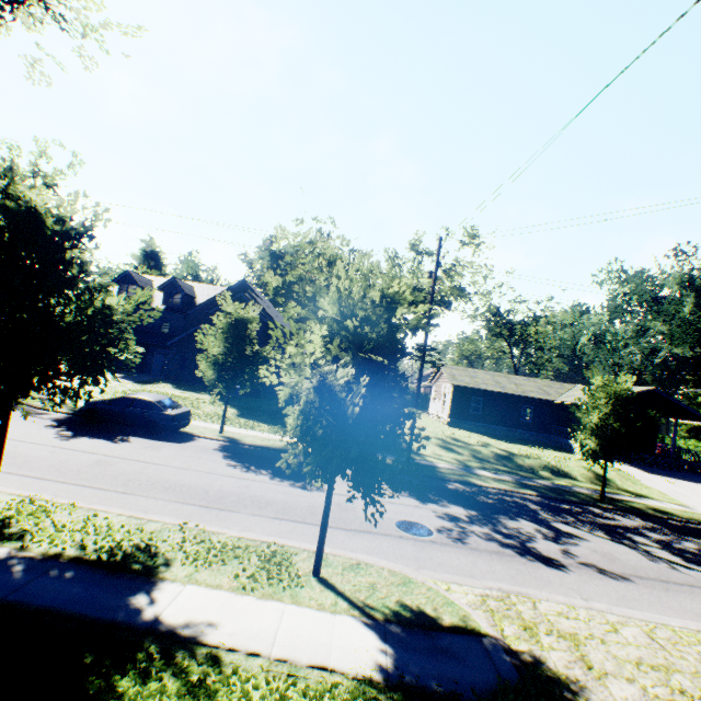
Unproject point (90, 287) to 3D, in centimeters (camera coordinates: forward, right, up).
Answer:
(862, -640, 155)

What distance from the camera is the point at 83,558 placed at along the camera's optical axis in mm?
6320

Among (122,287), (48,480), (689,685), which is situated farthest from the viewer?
(122,287)

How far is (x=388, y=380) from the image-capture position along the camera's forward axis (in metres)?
6.77

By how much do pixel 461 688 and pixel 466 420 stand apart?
31915 mm

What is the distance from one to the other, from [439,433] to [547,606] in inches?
837

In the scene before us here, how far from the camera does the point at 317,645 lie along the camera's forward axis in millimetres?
5188

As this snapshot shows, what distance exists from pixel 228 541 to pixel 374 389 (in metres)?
4.82

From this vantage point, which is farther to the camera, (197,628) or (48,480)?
(48,480)

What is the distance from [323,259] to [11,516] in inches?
652

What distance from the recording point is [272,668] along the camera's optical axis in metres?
4.66

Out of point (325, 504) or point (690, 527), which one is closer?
point (325, 504)

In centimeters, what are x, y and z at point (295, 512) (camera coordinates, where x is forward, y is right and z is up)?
(1011, -160, -466)

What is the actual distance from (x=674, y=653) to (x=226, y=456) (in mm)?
13873

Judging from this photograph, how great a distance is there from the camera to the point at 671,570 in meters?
10.3

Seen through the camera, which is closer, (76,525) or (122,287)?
(76,525)

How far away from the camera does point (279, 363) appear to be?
5898 mm

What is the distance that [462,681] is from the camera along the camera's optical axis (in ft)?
16.3

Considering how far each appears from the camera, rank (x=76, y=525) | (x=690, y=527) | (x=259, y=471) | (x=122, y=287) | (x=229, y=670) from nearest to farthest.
(x=229, y=670) < (x=76, y=525) < (x=259, y=471) < (x=690, y=527) < (x=122, y=287)

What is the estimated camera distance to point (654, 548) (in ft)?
39.2

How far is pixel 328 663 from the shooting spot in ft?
16.1

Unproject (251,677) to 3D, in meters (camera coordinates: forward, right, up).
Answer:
(4.51, -1.27, -4.20)

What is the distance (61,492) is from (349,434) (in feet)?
27.2
